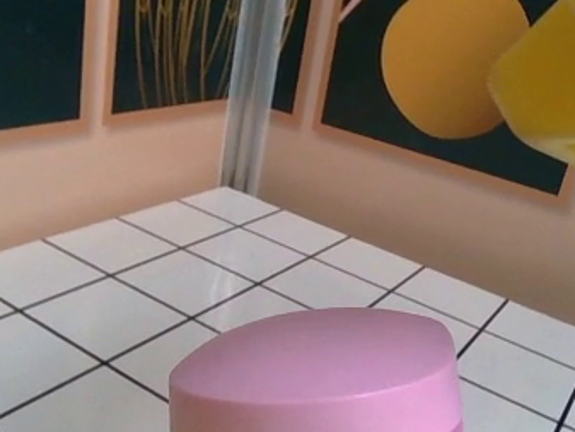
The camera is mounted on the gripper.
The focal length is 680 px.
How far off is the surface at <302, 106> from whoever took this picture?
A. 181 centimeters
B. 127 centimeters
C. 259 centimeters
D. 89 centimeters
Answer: D.
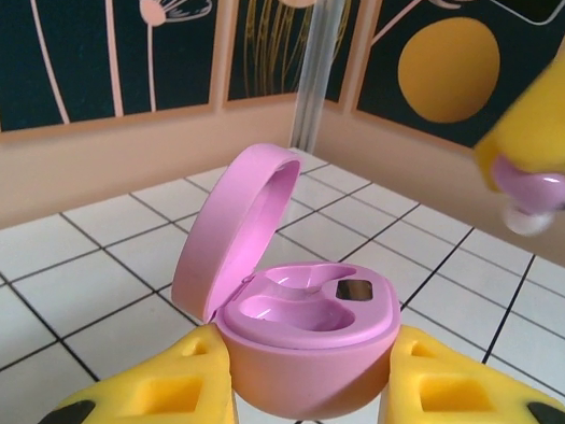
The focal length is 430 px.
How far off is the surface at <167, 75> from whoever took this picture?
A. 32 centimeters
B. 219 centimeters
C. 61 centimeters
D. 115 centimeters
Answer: C.
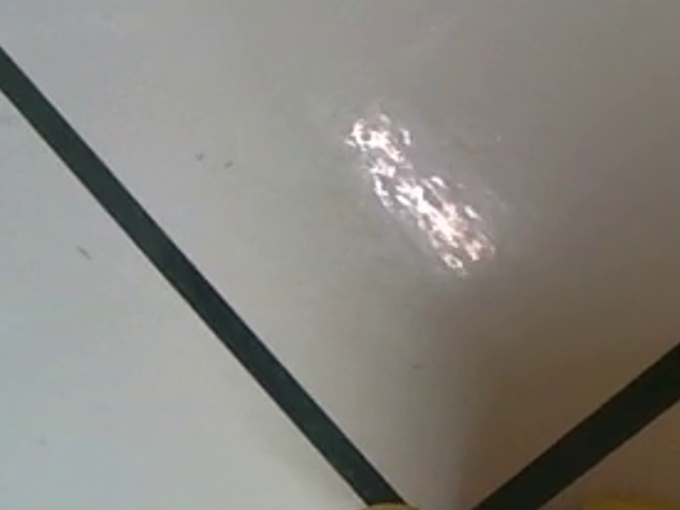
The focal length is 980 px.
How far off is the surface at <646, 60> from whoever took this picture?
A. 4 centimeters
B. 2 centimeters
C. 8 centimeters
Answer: C.
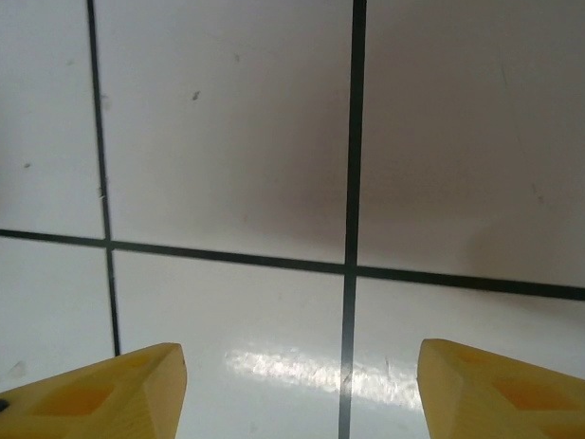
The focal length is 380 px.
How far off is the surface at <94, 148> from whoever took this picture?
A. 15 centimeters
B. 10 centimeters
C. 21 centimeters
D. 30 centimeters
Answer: A.
